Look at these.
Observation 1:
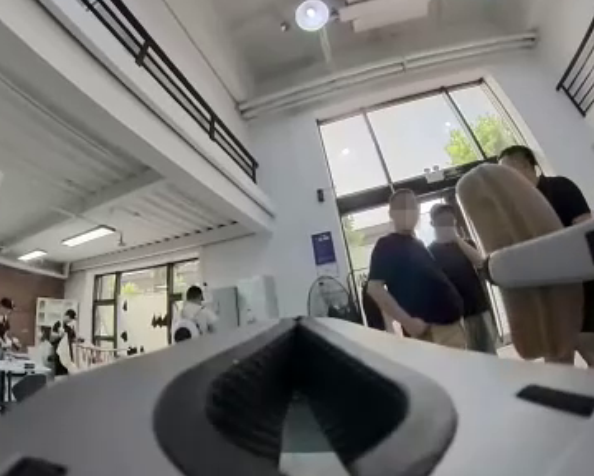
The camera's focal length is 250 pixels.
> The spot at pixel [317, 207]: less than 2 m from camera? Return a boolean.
False
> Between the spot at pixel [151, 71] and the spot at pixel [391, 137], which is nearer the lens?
The spot at pixel [151, 71]
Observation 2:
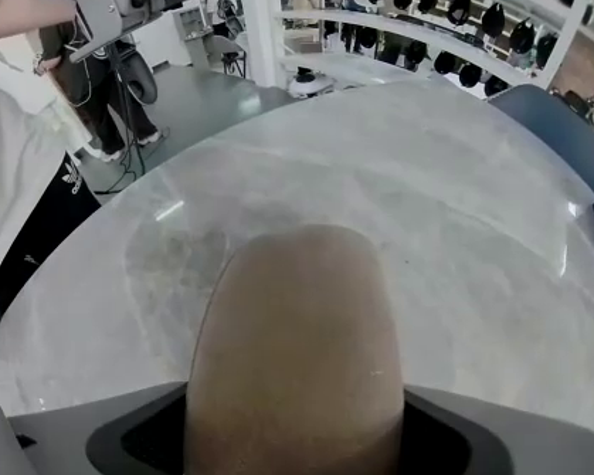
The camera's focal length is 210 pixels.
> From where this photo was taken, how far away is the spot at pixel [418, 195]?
0.19 m
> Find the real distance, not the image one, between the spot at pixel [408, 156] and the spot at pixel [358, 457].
0.26 m
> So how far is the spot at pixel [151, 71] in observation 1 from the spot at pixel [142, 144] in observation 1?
0.95 m
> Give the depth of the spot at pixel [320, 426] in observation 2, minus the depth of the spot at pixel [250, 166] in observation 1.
-3.90 m
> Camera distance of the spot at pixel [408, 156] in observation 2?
0.22 m
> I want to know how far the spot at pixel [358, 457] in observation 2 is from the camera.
0.05 m
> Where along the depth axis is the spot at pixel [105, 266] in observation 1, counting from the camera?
4.42 m
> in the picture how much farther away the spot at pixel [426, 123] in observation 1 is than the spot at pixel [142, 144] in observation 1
2.26 m
